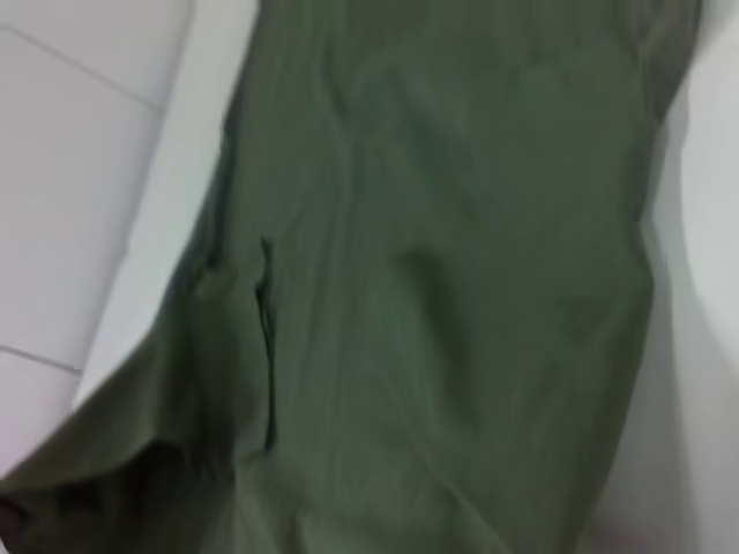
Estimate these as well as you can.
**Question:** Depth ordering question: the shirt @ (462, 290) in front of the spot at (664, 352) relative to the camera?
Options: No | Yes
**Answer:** No

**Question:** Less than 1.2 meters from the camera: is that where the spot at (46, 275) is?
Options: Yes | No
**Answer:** Yes

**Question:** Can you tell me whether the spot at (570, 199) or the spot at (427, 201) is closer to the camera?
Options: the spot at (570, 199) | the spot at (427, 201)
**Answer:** the spot at (570, 199)

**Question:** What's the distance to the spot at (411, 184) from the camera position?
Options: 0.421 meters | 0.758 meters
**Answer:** 0.421 meters

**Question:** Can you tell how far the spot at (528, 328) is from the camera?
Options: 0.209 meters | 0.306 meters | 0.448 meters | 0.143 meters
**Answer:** 0.306 meters

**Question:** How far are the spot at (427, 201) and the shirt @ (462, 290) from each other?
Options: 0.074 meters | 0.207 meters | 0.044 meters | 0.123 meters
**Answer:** 0.074 meters

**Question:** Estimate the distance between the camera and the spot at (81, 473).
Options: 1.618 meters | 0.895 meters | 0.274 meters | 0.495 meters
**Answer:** 0.495 meters

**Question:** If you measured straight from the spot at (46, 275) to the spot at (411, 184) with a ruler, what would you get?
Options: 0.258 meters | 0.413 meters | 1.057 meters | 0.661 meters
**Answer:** 0.661 meters

